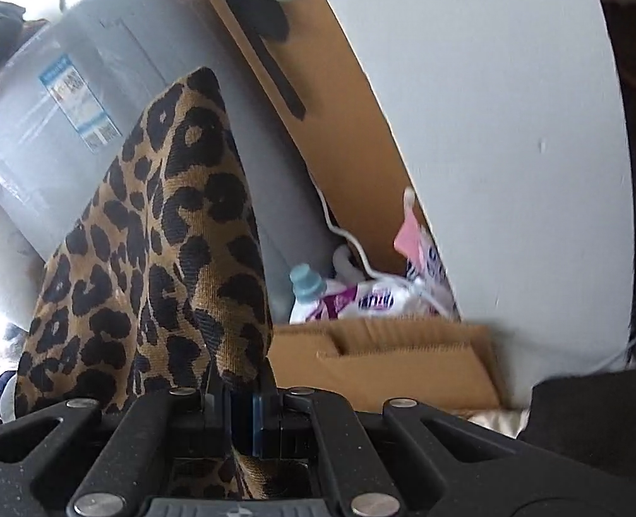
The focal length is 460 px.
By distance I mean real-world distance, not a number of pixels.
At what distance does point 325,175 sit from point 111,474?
793 millimetres

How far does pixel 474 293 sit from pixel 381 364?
0.508ft

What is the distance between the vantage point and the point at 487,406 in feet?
2.080

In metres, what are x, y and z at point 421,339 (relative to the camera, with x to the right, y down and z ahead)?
(0.136, 0.103, 0.592)

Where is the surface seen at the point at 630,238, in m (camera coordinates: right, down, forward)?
(0.366, -0.022, 0.454)

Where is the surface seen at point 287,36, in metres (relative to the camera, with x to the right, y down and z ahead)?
(-0.037, -0.340, 0.662)

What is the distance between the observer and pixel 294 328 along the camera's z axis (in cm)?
70.8

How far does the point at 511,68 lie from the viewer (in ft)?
1.227

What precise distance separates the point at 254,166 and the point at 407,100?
420 mm

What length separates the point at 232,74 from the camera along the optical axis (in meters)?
0.768

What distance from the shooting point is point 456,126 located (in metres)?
0.422

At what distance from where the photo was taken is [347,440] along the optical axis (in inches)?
2.99

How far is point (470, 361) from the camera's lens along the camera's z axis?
1.841 ft

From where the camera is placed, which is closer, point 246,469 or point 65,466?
point 65,466

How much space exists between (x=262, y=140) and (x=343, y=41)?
0.239 meters

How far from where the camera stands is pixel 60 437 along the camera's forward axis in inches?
2.61

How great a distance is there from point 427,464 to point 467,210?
440 millimetres

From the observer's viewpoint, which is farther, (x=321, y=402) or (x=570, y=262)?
(x=570, y=262)

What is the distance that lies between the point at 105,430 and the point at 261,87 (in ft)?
2.677

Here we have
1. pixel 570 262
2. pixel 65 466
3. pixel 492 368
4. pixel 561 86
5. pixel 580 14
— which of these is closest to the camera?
pixel 65 466

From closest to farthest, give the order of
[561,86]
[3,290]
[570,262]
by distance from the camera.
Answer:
[561,86] → [570,262] → [3,290]

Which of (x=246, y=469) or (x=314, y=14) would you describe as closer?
(x=246, y=469)

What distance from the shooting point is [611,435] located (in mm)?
487
